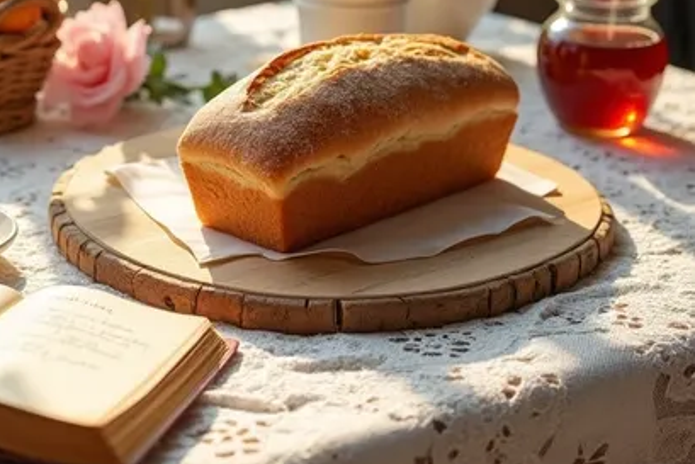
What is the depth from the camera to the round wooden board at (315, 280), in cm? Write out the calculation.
Opposite edges: (48, 216), (614, 248)
Actual span parallel to the image plane ≈ 38.7 cm
Apparent span = sqrt((614 - 48)^2 + (248 - 216)^2) = 567 px
Focal length ≈ 1710 px
Depth = focal length * actual span / apparent span = 1710 * 38.7 / 567 = 116.7 cm
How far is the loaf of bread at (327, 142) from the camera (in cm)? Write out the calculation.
Opposite edges: (190, 196), (513, 81)
Actual span parallel to the image plane ≈ 24.8 cm
Apparent span = sqrt((513 - 190)^2 + (196 - 81)^2) = 343 px
Depth = focal length * actual span / apparent span = 1710 * 24.8 / 343 = 123.6 cm
